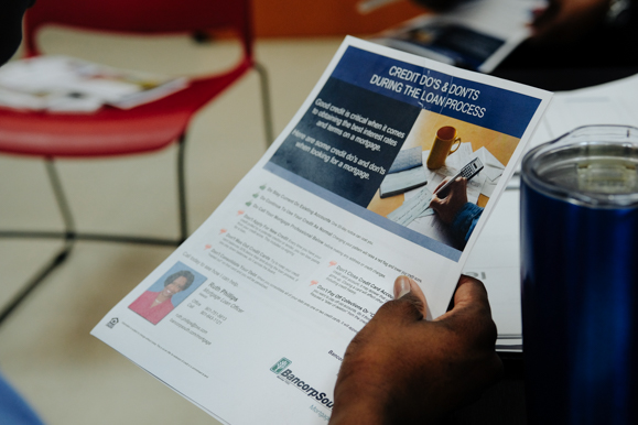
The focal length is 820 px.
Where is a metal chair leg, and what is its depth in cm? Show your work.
Pixel: (182, 188)
Endpoints: (181, 135), (183, 241)
Apparent size = sqrt((183 - 181)^2 + (241 - 135)^2) = 106 px
Real size ≈ 26.0 cm
Distance from the camera = focal length * real size / apparent size = 820 * 26.0 / 106 = 201.1 cm
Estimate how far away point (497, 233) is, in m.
1.12
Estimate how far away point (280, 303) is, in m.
0.92
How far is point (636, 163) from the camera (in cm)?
71.7
